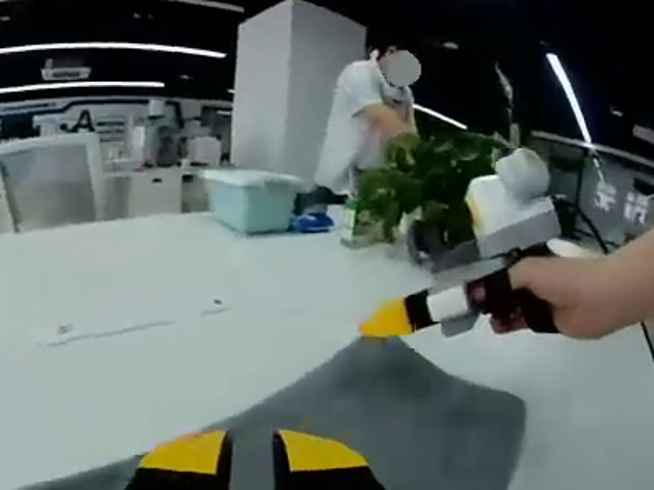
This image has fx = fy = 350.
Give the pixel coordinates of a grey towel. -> (415, 427)
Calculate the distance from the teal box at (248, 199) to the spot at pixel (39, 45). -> 4778 millimetres
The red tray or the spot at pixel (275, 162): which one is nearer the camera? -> red tray not found
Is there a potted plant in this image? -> yes
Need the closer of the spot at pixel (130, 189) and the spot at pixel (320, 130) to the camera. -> the spot at pixel (130, 189)
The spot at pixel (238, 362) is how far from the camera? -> 318 millimetres
